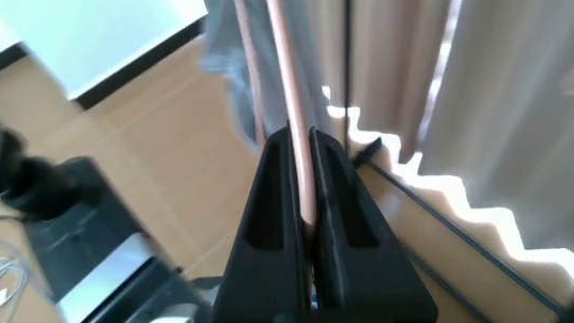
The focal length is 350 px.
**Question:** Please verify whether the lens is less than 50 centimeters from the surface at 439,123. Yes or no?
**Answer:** no

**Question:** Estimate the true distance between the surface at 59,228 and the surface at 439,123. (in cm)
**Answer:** Straight line: 95.4 centimeters.

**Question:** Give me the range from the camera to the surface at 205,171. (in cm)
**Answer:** Its depth is about 137.1 centimeters.

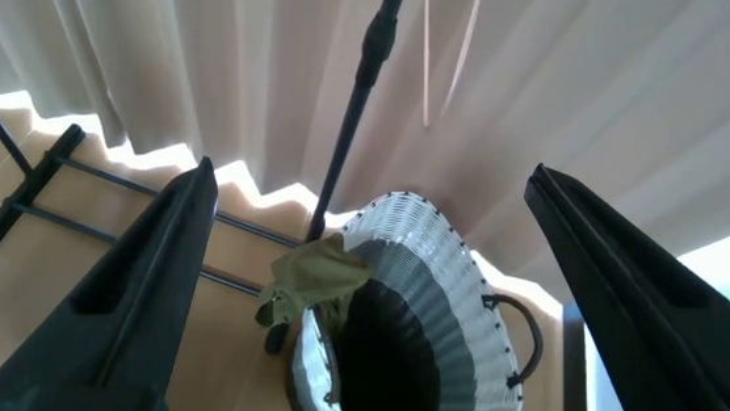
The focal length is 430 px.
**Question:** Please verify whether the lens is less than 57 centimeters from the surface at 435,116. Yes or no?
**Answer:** no

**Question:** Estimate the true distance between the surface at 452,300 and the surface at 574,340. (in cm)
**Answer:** Straight line: 56.9 centimeters.

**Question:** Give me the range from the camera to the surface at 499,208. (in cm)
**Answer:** Its depth is about 110.8 centimeters.

